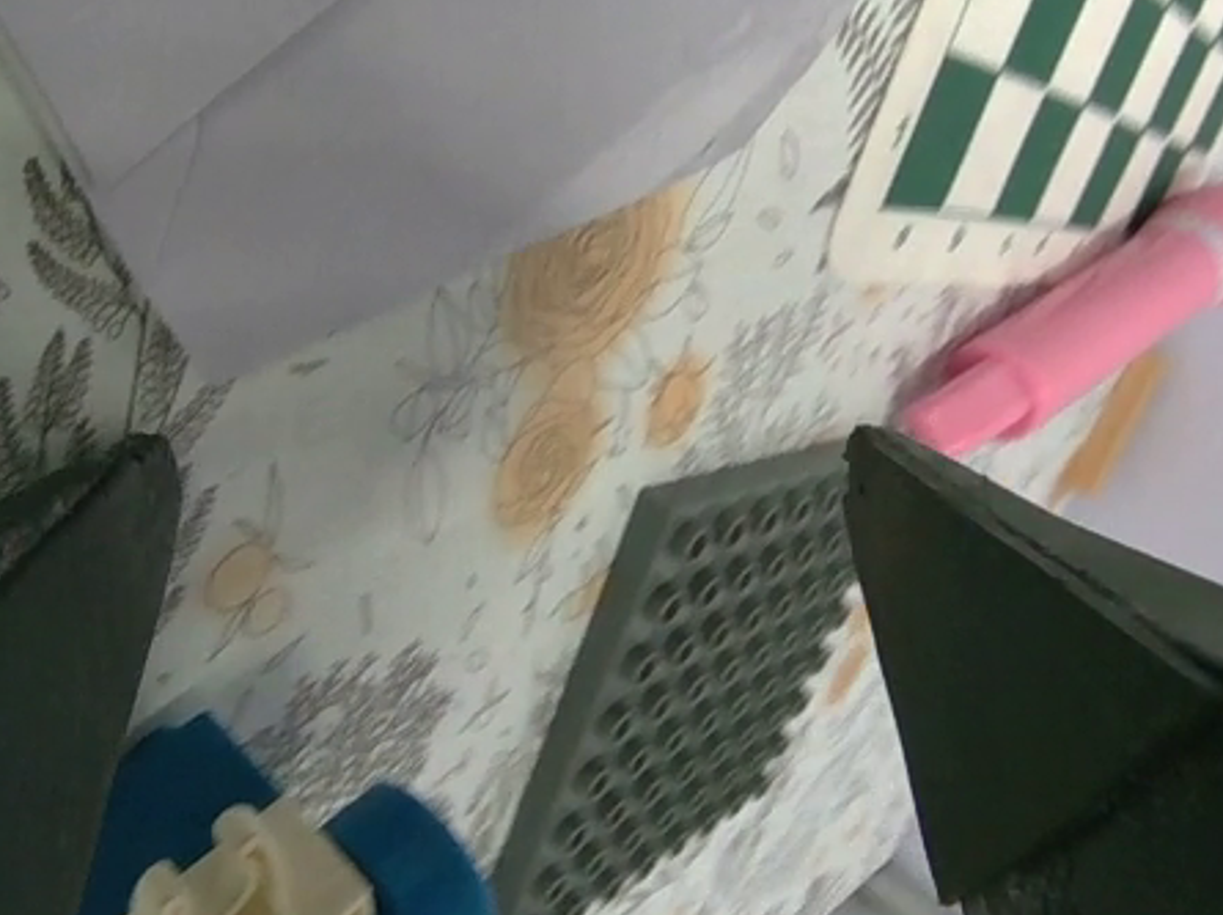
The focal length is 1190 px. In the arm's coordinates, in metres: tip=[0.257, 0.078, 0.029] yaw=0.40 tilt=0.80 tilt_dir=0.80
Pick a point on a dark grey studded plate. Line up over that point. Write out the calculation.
Dark grey studded plate: pixel (718, 611)
Going straight down, the gripper lands at: (347, 347)
Gap right in the image ≈ 0.092 m
Gap up in the image ≈ -0.120 m
Image right, in the arm's axes = (cos(yaw), sin(yaw)) = (cos(0.40), sin(0.40)) = (0.921, 0.389)
Image up, in the arm's axes = (-sin(yaw), cos(yaw)) = (-0.389, 0.921)
Move = gap right × image right + gap up × image up = 0.092 × (0.921, 0.389) + (-0.120) × (-0.389, 0.921) = (0.131, -0.075) m
New position = tip + move = (0.257, 0.078) + (0.131, -0.075) = (0.388, 0.003) m
Distance to move = √(0.131² + (-0.075)²) = 0.151 m
Already lined up (within 0.02 m)? 0.151 ≥ 0.02, so no
